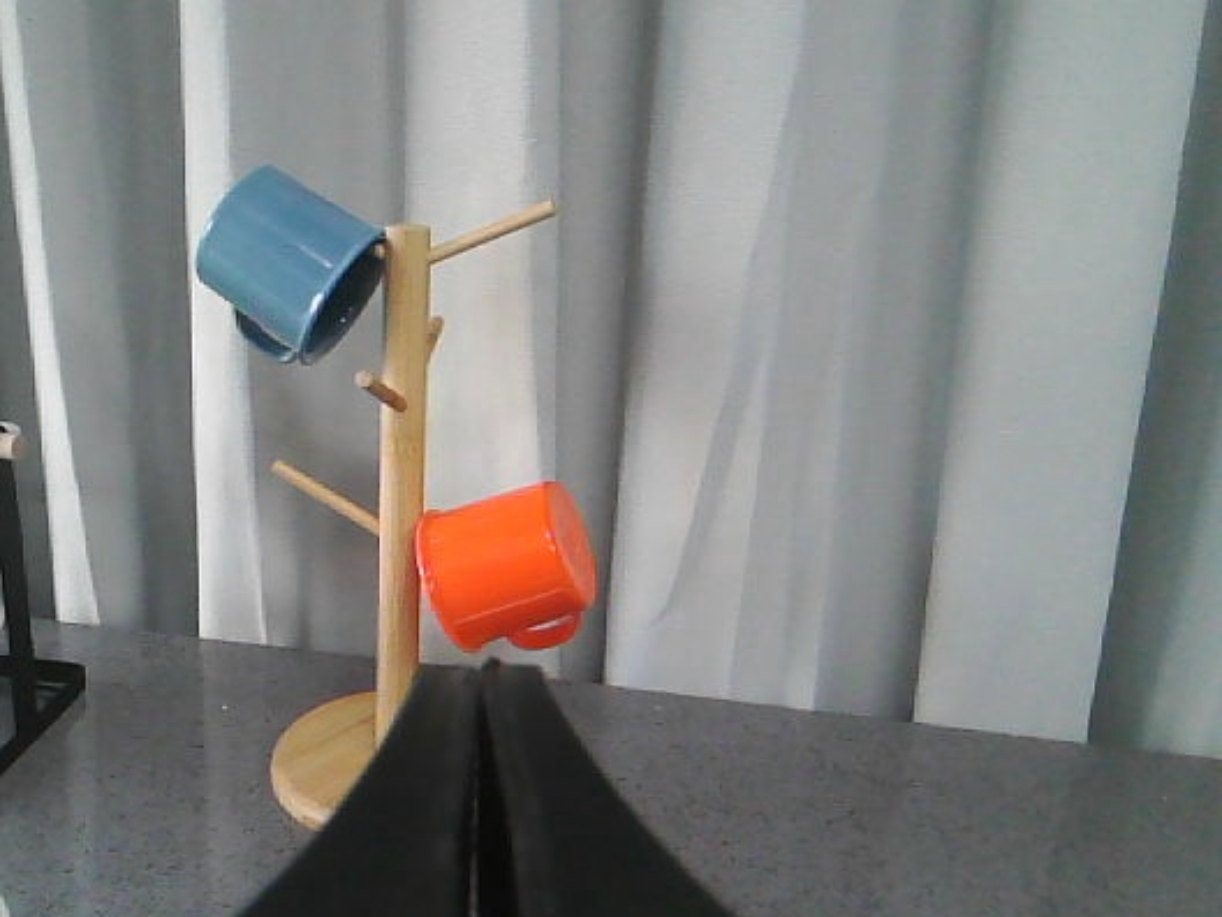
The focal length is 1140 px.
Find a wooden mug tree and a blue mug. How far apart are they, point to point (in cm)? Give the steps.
Wooden mug tree: at (329, 744), depth: about 62.0 cm
Blue mug: at (299, 269), depth: about 51.8 cm
Offset across the image: about 24.0 cm
Depth offset = 62.0 - 51.8 = 10.2 cm
Distance = sqrt(offset across the image^2 + depth offset^2) = sqrt(24.0^2 + 10.2^2) = 26.1 cm
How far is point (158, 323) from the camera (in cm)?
73.8
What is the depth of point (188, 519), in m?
0.78
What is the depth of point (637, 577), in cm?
69.0
